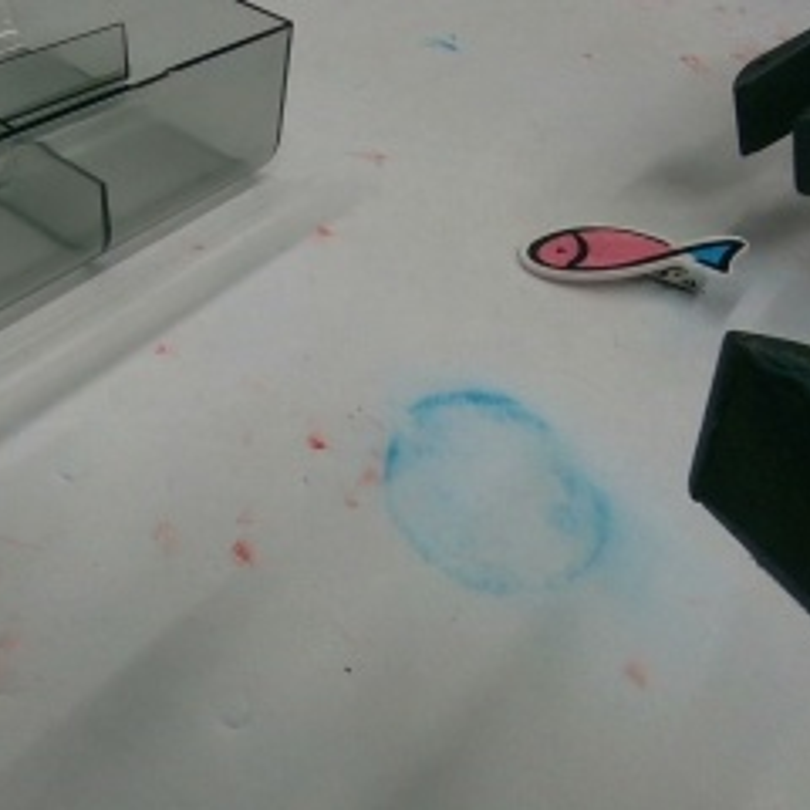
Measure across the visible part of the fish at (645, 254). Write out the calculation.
True span ≈ 5.5 cm
Edges: (521, 254), (737, 254)
Span in the image = 737 − 521 = 216 px
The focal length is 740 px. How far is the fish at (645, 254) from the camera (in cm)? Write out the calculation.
Distance = focal length × true span ÷ span in the image = 740 × 5.5 ÷ 216 = 18.8 cm
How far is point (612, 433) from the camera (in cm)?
16.1
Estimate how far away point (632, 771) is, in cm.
11.5
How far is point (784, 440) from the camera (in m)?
0.072
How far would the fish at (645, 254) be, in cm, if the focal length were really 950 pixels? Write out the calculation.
Distance = focal length × true span ÷ span in the image = 950 × 5.5 ÷ 216 = 24.2 cm
